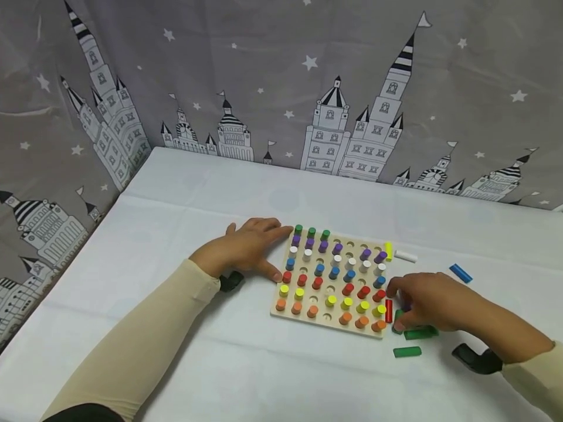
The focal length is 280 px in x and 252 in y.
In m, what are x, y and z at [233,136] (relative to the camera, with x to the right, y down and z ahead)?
(-0.109, -0.190, 0.644)

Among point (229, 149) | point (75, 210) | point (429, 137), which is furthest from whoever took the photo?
point (229, 149)

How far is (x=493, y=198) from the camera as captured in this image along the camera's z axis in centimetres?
64.4

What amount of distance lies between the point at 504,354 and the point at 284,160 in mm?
543

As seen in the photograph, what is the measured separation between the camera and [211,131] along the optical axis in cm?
64.3

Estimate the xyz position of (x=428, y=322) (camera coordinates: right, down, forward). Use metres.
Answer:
(0.213, 0.180, 0.412)

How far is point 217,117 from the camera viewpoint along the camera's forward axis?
59.8 centimetres

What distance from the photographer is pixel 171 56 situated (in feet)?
1.683

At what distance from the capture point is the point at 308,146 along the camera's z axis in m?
0.640

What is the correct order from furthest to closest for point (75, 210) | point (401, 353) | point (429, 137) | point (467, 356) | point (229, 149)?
point (229, 149) > point (429, 137) > point (75, 210) > point (401, 353) > point (467, 356)

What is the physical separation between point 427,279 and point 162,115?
0.658m

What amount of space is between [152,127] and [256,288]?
507 millimetres

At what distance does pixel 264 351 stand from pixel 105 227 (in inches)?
16.04

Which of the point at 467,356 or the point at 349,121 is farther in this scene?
the point at 349,121

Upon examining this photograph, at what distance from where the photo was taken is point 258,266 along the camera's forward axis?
0.474 metres

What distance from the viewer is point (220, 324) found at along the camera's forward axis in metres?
0.460

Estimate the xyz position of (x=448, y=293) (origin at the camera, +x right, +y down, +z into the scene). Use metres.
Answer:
(0.237, 0.131, 0.404)

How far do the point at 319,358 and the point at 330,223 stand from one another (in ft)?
0.902

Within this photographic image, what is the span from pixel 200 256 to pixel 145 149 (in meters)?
0.462

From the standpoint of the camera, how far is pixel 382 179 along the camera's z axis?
68.2 centimetres

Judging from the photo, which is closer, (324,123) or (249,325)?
(249,325)

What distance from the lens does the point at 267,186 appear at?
0.647 metres

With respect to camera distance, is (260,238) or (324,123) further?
(324,123)
